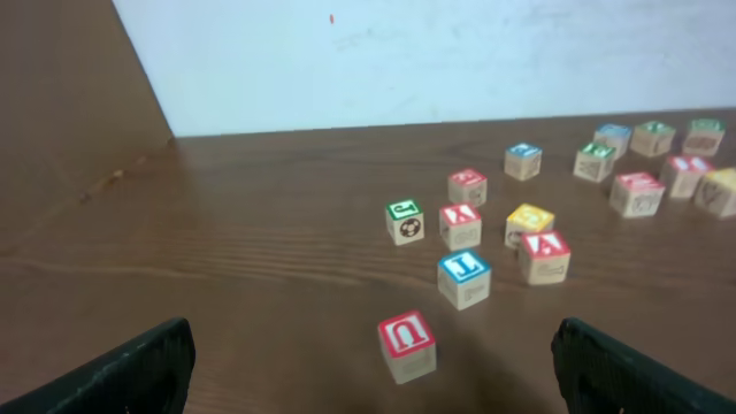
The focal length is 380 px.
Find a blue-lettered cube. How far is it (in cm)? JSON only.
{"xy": [522, 161], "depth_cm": 41.3}
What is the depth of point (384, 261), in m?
0.348
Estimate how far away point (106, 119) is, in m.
0.576
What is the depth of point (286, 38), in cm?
56.7
